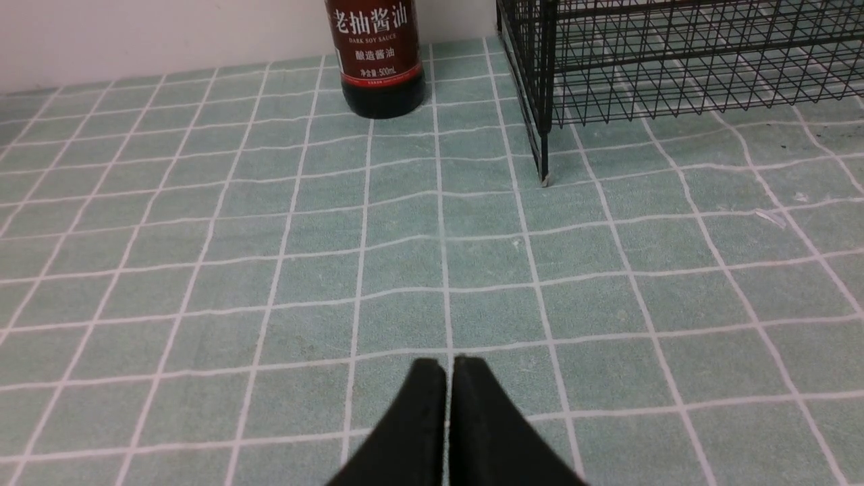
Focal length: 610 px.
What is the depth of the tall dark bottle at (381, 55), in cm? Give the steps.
Actual size ~ 6.0 cm
Endpoints: (339, 61), (419, 51)
Size in the image = sqrt((419 - 339)**2 + (61 - 51)**2) = 81 px
Depth = focal length * actual size / size in the image = 610 * 6.0 / 81 = 45.2 cm
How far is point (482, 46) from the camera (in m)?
0.553
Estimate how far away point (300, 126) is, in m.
0.474
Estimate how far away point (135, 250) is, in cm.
37.5
